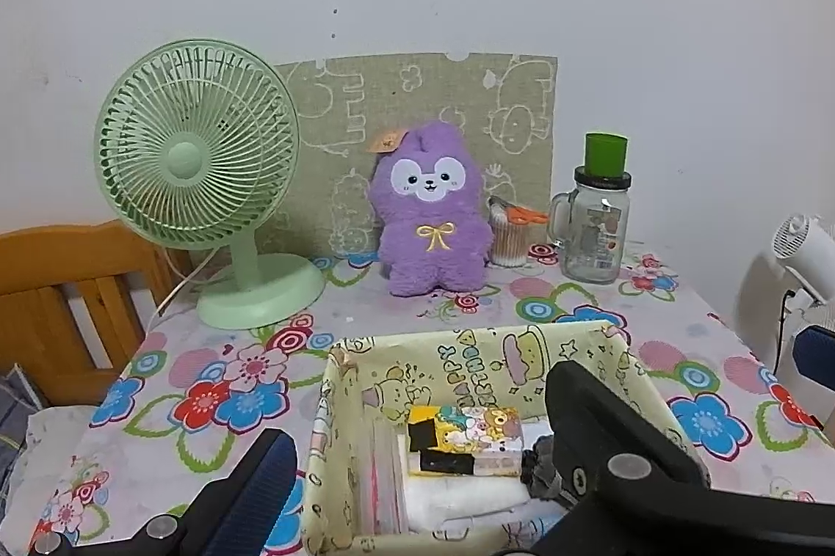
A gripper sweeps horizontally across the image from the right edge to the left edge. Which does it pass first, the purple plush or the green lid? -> The green lid.
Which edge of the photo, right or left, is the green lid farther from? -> Left.
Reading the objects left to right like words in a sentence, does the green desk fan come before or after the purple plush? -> Before.
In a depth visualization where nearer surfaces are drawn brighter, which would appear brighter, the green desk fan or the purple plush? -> The green desk fan.
